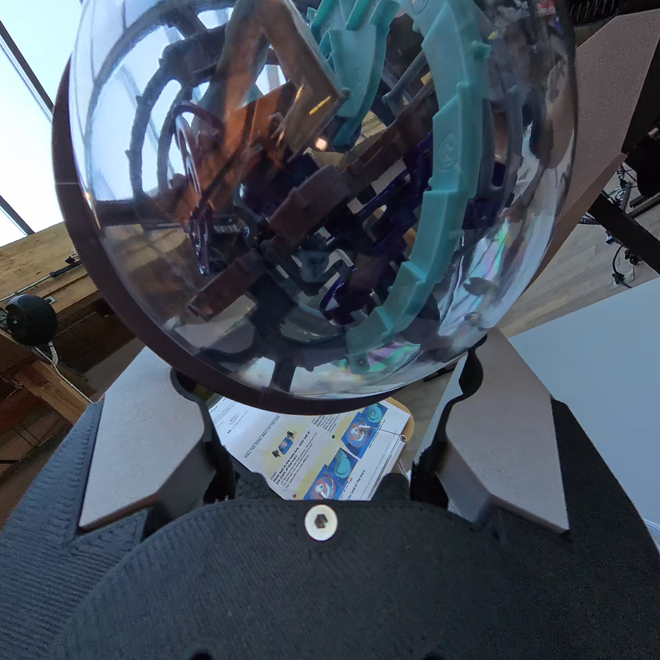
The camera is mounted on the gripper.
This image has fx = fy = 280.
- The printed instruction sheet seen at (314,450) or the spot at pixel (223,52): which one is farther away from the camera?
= printed instruction sheet seen at (314,450)
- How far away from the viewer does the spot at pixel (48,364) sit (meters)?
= 2.441
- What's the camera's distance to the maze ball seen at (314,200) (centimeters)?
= 7.3
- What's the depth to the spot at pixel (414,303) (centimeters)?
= 7.7
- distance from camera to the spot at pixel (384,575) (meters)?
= 0.044
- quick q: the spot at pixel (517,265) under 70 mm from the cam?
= No
